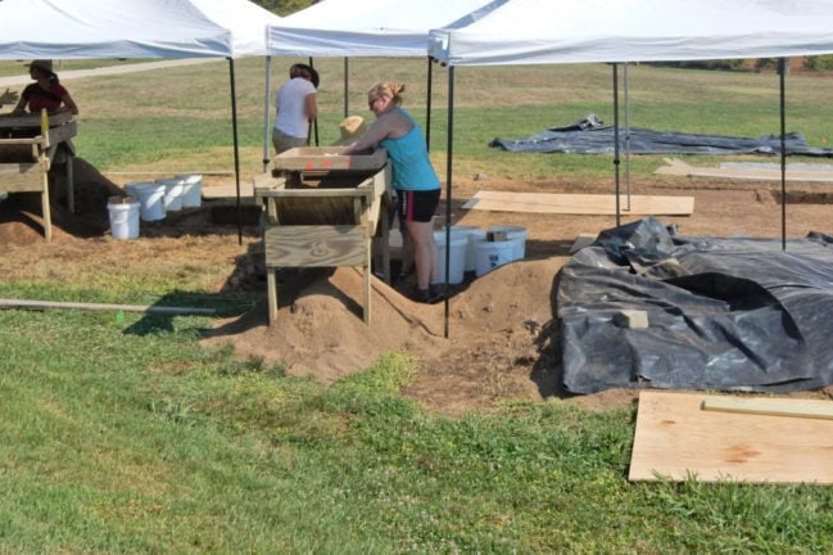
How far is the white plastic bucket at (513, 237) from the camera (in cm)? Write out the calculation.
Edge pixels: (488, 238), (526, 238)
True size ≈ 31.8 cm
Size in the image = 526 - 488 = 38 px
Focal length ≈ 1280 px
Depth = focal length × true size / size in the image = 1280 × 31.8 / 38 = 1071.2 cm
